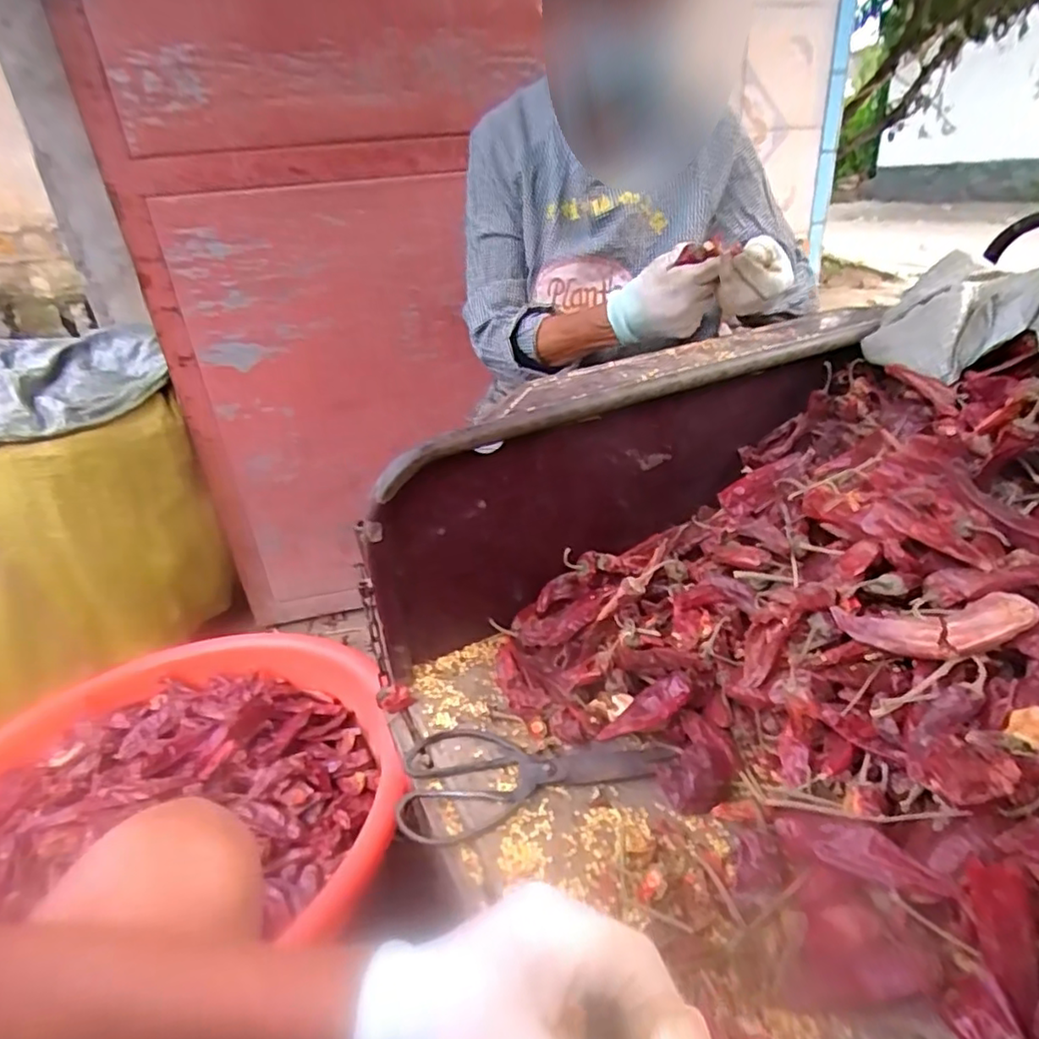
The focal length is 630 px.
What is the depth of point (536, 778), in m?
0.475
